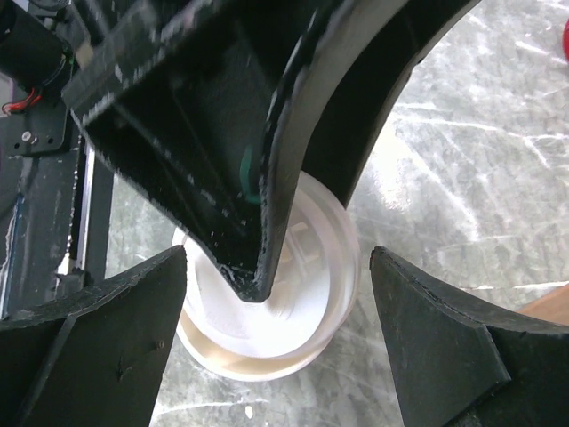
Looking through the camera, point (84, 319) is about 76 millimeters away.
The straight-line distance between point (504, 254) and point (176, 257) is 230 millimeters.
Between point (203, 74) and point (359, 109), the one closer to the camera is point (203, 74).
